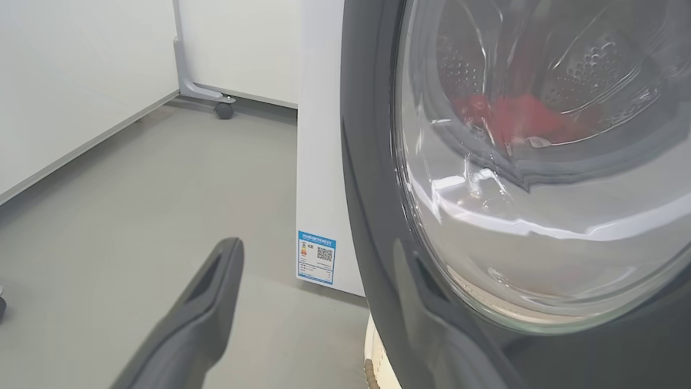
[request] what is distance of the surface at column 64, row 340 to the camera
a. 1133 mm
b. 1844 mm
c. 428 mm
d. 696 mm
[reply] c. 428 mm
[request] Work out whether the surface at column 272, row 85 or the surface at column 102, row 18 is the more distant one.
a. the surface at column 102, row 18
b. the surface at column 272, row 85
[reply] b. the surface at column 272, row 85
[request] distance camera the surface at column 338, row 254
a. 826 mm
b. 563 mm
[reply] b. 563 mm
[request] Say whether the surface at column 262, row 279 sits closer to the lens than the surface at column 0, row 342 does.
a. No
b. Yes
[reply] a. No
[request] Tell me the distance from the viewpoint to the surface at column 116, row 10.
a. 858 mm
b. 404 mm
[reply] a. 858 mm
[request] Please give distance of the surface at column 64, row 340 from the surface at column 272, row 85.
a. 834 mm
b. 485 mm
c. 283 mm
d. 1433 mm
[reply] a. 834 mm
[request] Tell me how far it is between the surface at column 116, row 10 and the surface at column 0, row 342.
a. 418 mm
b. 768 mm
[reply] b. 768 mm
